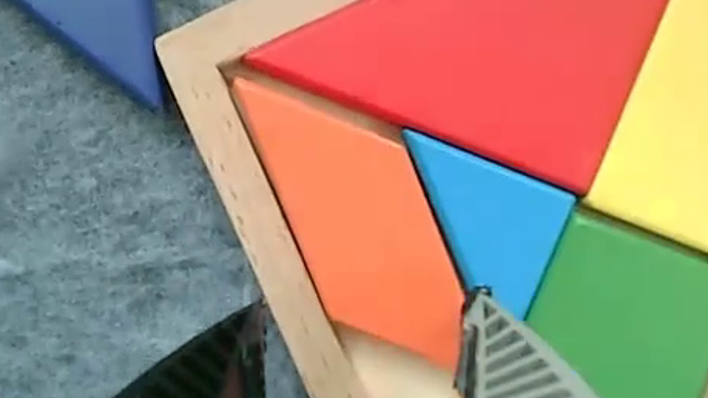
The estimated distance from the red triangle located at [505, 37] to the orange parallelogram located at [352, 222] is 4 cm.
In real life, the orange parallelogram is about 5 cm long.
